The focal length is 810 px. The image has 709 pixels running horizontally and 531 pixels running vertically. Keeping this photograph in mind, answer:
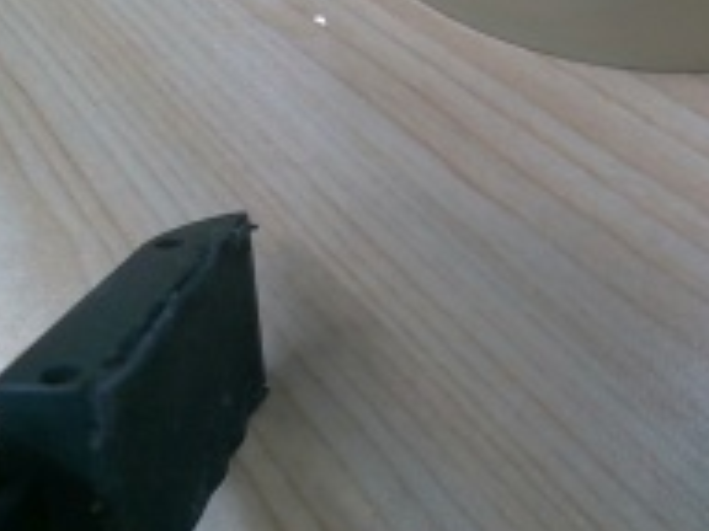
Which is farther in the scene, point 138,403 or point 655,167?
point 655,167

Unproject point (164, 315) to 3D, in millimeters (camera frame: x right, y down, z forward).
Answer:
(-15, 4, 70)

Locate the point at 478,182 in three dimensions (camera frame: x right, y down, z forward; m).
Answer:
(0.018, -0.012, 0.114)

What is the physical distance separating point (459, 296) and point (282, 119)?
4.0 centimetres

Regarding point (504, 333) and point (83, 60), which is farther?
point (83, 60)

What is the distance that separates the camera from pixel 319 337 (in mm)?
108

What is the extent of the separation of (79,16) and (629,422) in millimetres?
108

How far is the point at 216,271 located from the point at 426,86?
0.187 ft

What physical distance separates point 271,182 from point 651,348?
0.191 ft

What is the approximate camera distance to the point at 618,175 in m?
0.111

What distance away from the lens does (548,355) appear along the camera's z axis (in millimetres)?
102

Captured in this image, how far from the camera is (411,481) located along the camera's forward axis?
9.9cm

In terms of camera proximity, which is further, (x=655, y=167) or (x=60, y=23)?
(x=60, y=23)

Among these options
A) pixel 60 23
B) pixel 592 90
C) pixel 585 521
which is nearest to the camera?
pixel 585 521

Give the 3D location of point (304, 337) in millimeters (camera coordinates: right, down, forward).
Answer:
(-6, 9, 109)

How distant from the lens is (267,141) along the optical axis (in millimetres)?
122

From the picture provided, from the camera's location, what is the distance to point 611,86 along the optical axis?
11.7cm

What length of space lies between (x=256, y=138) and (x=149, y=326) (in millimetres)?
60

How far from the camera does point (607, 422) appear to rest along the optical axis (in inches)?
3.82

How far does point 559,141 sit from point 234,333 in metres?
0.057

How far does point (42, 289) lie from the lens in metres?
0.118

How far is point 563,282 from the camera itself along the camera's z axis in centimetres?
10.5

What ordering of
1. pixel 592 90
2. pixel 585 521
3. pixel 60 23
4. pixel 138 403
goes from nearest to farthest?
pixel 138 403 → pixel 585 521 → pixel 592 90 → pixel 60 23
